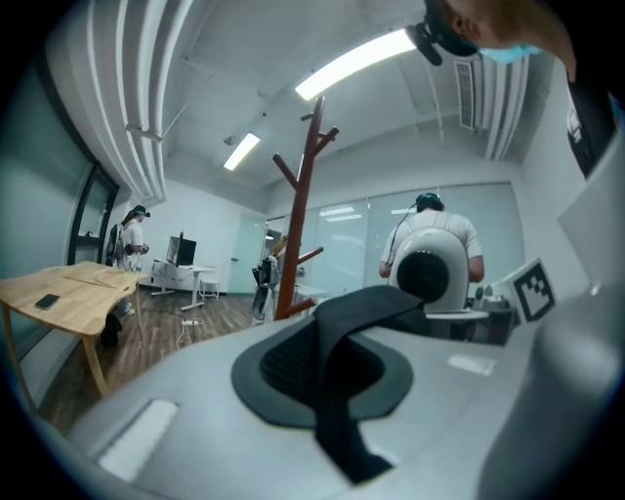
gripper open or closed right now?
Can't tell, jaws not clearly visible
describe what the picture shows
A fisheye view of an office-like room with a wooden coat rack, a light wood table, a few people wearing headgear, and a black strap draped over a pale surface up front.
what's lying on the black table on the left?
The table on the left is light wood, not black, and there's a dark phone-like object on it.
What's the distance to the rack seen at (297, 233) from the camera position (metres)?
Its depth is about 0.34 meters.
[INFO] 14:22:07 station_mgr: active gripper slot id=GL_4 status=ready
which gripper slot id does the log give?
GL_4
